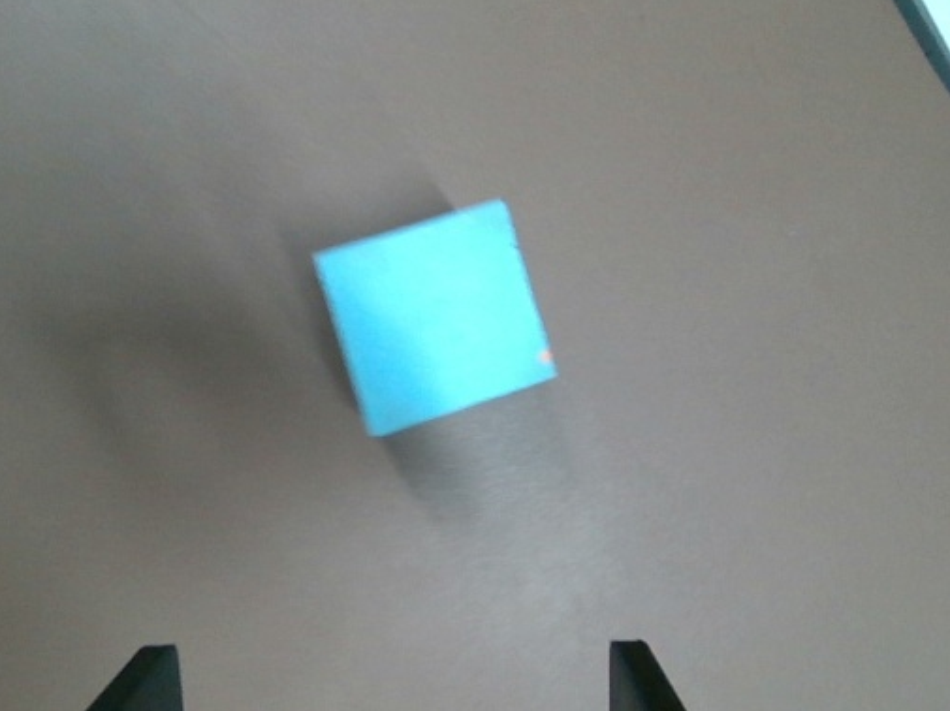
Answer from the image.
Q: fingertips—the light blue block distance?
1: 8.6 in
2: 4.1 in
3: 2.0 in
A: 2
